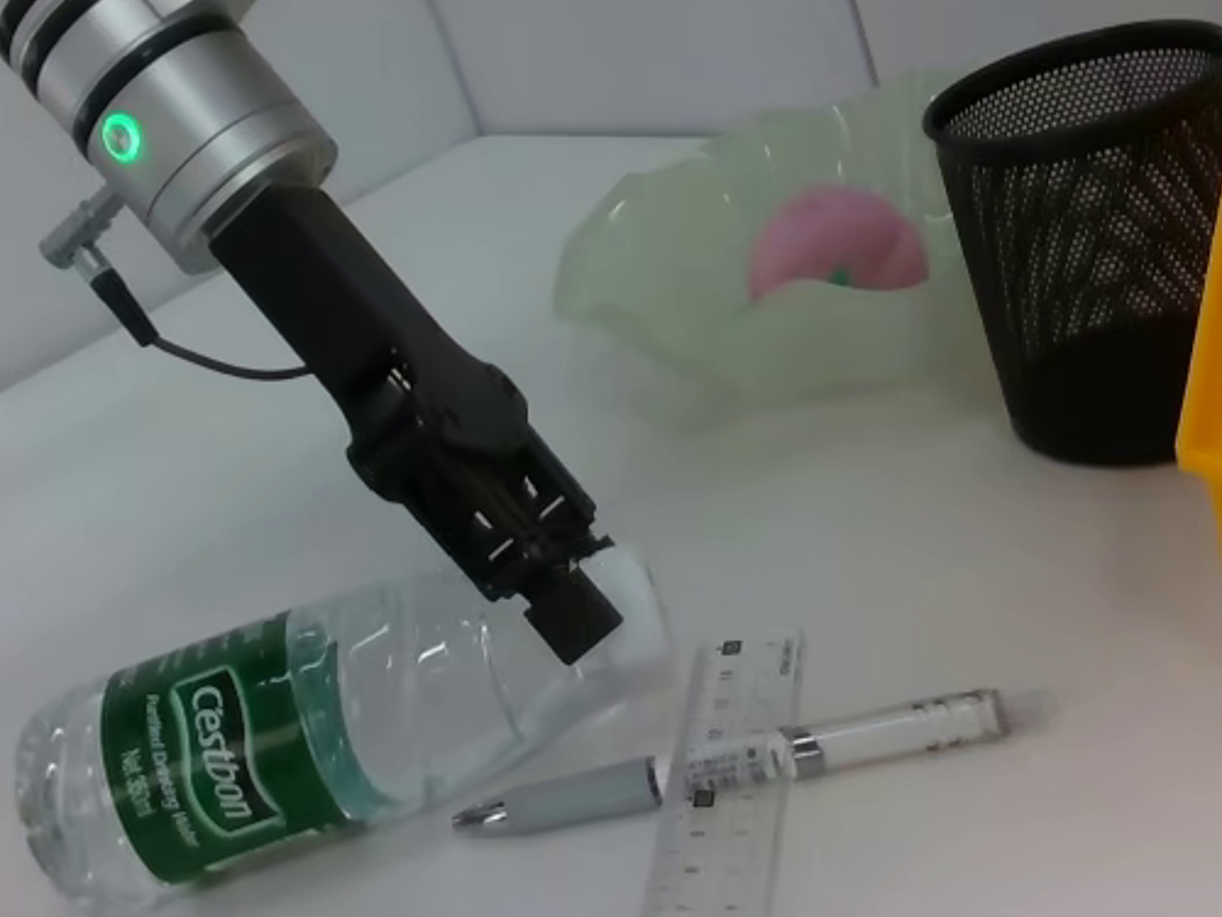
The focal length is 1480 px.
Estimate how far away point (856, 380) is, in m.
0.521
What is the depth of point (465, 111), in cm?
109.5
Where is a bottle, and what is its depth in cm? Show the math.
Position in the image: (306, 727)
Opposite edges: (302, 607), (379, 826)
Size in pixels = sqrt((379 - 302)^2 + (826 - 607)^2) = 232 px
Actual size ≈ 6.2 cm
Depth = focal length * actual size / size in pixels = 1480 * 6.2 / 232 = 39.6 cm
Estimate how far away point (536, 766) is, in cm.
40.5
